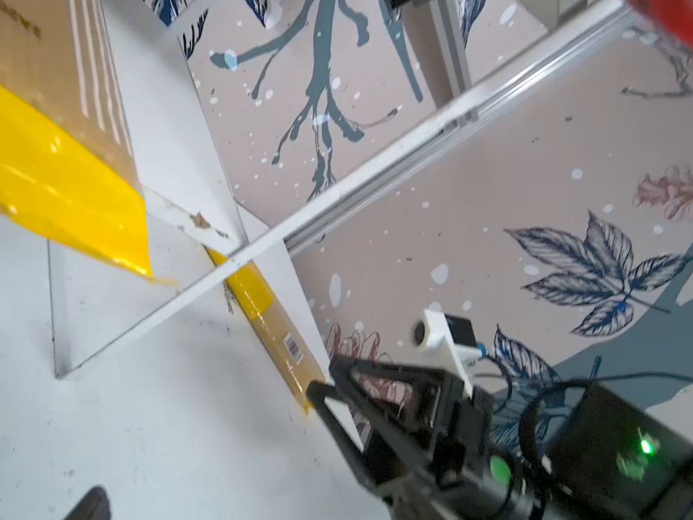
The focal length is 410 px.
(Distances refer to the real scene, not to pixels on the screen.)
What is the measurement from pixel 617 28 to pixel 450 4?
363mm

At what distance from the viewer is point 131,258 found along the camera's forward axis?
9.9cm

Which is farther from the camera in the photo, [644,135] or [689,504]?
[644,135]

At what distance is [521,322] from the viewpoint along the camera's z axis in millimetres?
734

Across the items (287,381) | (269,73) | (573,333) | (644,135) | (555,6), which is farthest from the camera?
(644,135)

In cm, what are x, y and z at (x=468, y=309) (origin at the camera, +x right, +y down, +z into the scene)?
(19.4, 7.9, 76.8)

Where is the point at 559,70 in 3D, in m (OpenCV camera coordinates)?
(0.354, -0.309, 0.832)

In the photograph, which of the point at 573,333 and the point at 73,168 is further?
the point at 573,333

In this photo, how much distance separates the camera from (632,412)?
298 millimetres

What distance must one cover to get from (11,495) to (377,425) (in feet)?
0.715

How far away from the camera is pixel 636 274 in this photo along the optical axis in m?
0.699

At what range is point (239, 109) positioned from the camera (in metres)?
0.628

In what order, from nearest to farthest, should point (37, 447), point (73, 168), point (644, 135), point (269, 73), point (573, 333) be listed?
point (73, 168), point (37, 447), point (269, 73), point (573, 333), point (644, 135)

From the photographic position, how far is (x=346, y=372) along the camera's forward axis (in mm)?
293

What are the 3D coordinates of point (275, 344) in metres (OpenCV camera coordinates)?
(-0.098, 0.105, 0.533)

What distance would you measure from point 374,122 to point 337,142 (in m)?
0.074

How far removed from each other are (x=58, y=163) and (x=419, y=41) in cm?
69.8

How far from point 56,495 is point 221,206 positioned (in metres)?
0.186

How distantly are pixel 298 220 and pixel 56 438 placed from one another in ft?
0.648

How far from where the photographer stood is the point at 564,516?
0.300 metres

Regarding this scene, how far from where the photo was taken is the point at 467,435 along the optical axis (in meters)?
0.278

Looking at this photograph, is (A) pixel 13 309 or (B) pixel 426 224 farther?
(B) pixel 426 224

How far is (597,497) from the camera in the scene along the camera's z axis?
0.968ft
